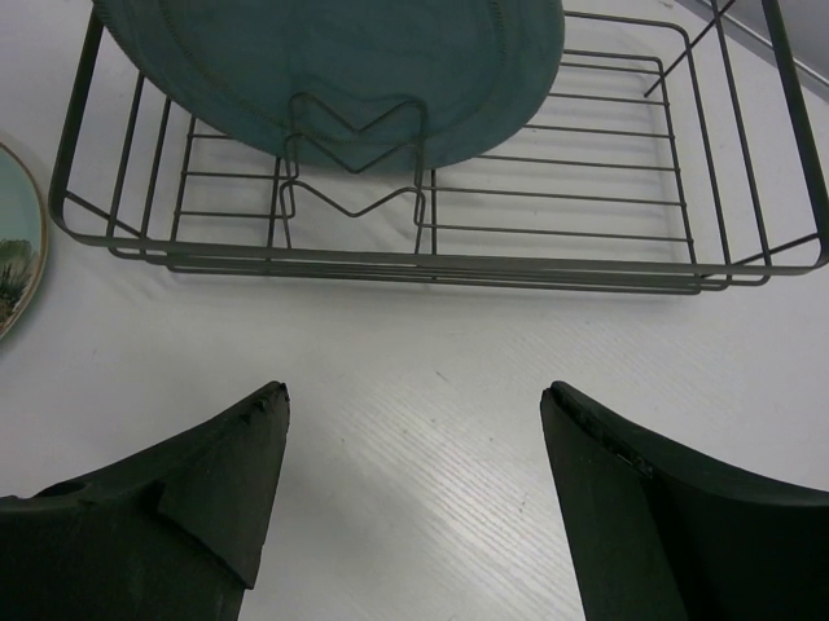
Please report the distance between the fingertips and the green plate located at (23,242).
0.314 m.

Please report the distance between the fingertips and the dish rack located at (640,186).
0.328 m.

